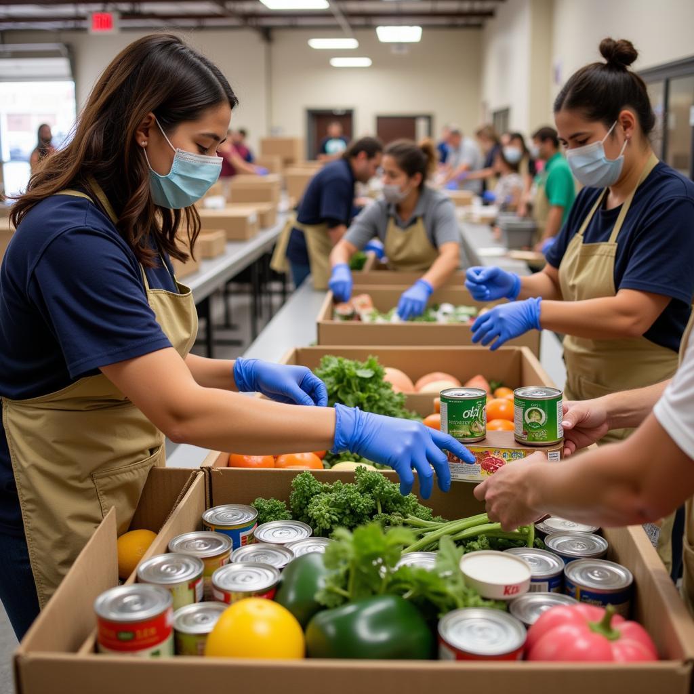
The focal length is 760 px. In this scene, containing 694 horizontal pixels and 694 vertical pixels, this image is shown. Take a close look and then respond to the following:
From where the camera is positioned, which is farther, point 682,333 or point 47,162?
point 682,333

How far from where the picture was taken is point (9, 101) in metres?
18.5

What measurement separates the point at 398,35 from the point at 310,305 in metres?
10.8

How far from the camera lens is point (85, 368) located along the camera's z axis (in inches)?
51.8

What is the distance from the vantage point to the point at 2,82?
19.0 metres

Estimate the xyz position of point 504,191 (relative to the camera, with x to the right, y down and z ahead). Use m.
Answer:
(1.86, -1.84, 9.02)

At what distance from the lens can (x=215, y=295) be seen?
10039 millimetres

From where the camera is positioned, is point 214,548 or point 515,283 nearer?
point 214,548

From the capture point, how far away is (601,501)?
110 cm

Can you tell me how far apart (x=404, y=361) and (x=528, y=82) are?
985cm

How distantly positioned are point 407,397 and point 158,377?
131cm

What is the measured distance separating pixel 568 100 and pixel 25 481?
1851 mm

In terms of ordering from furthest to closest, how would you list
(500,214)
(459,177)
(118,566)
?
(459,177) > (500,214) > (118,566)

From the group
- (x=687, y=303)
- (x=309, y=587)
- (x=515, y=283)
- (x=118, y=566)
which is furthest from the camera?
(x=515, y=283)

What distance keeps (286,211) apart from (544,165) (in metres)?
3.20

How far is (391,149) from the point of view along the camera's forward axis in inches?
163

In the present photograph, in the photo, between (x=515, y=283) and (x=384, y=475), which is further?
(x=515, y=283)

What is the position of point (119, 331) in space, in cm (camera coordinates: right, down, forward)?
(-39, -3, 132)

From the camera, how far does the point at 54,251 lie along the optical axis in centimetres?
134

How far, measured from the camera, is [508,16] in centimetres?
1397

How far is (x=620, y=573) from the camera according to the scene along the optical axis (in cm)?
131

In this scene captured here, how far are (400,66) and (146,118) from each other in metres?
19.0

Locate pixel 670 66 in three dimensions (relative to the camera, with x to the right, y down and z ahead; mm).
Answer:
(2529, -2190, 5965)
